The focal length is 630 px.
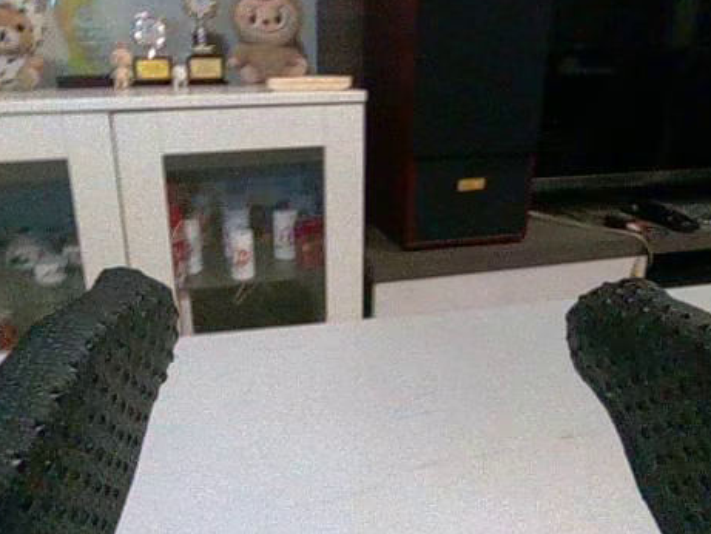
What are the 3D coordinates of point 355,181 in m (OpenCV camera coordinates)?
(-0.001, -0.131, 0.948)

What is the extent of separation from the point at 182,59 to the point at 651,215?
950mm

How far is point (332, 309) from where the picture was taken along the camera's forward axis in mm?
1008

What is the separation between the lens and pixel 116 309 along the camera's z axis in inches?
3.28

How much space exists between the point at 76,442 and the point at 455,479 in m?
0.308

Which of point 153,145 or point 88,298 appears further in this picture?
point 153,145

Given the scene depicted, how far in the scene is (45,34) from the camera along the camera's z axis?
3.266ft

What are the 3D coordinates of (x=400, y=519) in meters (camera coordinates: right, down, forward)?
(0.022, 0.128, 0.321)

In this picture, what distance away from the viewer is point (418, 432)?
1.287ft

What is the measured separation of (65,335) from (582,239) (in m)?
1.139

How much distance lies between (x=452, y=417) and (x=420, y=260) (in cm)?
64.9

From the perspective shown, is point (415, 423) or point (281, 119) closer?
point (415, 423)

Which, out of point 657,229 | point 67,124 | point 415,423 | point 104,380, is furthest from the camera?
point 657,229

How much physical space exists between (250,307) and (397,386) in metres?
0.603

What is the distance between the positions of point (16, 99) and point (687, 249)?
1.147 metres

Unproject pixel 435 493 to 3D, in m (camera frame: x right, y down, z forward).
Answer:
(0.043, 0.121, 0.340)

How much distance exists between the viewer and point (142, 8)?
1110 millimetres

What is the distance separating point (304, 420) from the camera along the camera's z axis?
0.407m

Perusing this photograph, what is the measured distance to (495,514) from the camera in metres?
0.323

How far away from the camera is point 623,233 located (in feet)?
3.792

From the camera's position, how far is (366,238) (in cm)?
111.6

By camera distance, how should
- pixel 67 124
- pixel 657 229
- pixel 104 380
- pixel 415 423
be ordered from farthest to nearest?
pixel 657 229, pixel 67 124, pixel 415 423, pixel 104 380
